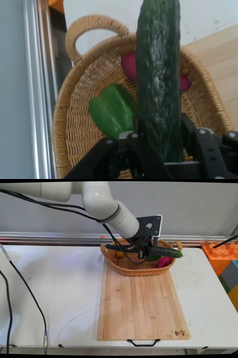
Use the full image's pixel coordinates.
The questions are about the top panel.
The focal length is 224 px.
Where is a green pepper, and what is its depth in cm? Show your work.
Location: (111, 111)
Endpoints: (96, 125), (133, 98)
Apparent size = √((133 − 96)² + (125 − 98)²) = 46 px
Actual size ≈ 7.1 cm
Distance = focal length × actual size / apparent size = 224 × 7.1 / 46 = 34.6 cm
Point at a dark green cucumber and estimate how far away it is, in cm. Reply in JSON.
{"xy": [159, 86], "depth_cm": 15.8}
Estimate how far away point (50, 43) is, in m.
0.582
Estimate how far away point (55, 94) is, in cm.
52.5
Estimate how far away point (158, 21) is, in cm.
16.4
